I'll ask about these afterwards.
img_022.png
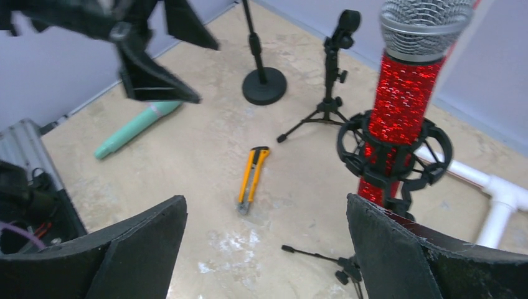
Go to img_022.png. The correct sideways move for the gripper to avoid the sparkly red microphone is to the left.
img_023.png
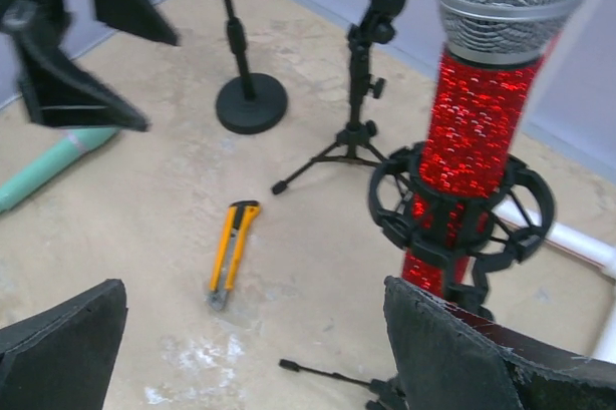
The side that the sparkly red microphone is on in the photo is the right.
